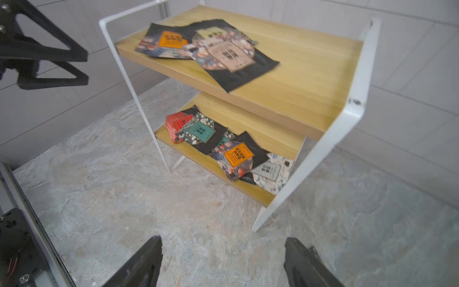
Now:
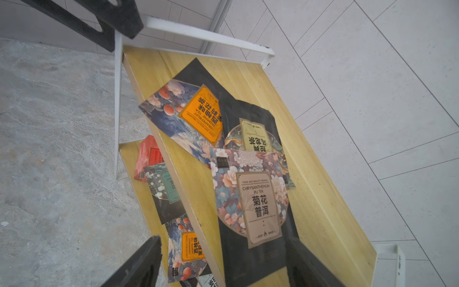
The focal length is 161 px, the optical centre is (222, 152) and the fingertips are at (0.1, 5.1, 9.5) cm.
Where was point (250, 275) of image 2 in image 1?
[239, 82]
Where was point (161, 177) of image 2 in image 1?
[189, 132]
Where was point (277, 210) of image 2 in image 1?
[245, 52]
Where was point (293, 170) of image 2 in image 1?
[254, 36]
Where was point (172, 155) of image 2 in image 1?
[164, 64]
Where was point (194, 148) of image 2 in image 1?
[175, 55]
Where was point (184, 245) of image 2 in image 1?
[230, 159]
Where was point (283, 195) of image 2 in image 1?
[247, 46]
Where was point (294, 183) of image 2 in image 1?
[258, 41]
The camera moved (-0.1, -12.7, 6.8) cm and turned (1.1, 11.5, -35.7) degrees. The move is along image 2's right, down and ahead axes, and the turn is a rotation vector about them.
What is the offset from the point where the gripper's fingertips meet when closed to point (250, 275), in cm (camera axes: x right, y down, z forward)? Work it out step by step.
Same point in image 1: (239, 82)
Lens distortion: small
With the camera's turn undone = (239, 82) rotated by (-1.1, -11.5, 35.7) degrees = (244, 100)
Shift in y = 100 − 275 = -175 px
Pixels from centre = 100 − 152 = -52 px
Depth = (focal length × move down − pixels from centre × move ahead) ÷ shift = (161 × (-12.7) − (-52) × 6.8) ÷ (-175) = (-2044.7 − (-353.6)) ÷ (-175) = -1691.1 ÷ (-175) = 9.7 cm
Right of the camera ≈ 1.7 cm
Down from the camera ≈ 6.9 cm
From the fingertips = (right, down, depth) − fingertips = (1.7, 6.9, 9.7) − (0.1, 5.1, 9.5) = (1.6, 1.8, 0.2) cm
Between the fingers? maybe
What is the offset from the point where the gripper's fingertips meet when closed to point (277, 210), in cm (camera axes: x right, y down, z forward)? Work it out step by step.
Same point in image 1: (245, 52)
Lens distortion: small, but non-square pixels can throw off triangulation
Depth by eye ≈ 14.1 cm
Right of the camera ≈ 4.9 cm
Down from the camera ≈ 4.8 cm
From the fingertips = (right, down, depth) − fingertips = (4.9, 4.8, 14.1) − (0.1, 5.1, 9.5) = (4.8, -0.3, 4.6) cm
Between the fingers? no
